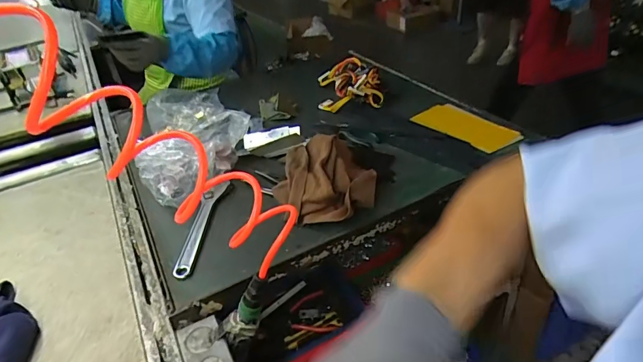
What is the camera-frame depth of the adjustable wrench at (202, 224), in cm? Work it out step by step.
Edges: (221, 184), (178, 279)
Real span parallel to the image plane ≈ 18.2 cm
Span in the image = √((221 − 178)² + (279 − 184)²) = 104 px
Focal length ≈ 410 px
Distance = focal length × real span / span in the image = 410 × 18.2 / 104 = 71.8 cm
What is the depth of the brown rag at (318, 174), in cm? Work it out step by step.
Edges: (272, 189), (375, 189)
Real span parallel to the image plane ≈ 19.0 cm
Span in the image = 375 − 272 = 103 px
Distance = focal length × real span / span in the image = 410 × 19.0 / 103 = 75.6 cm
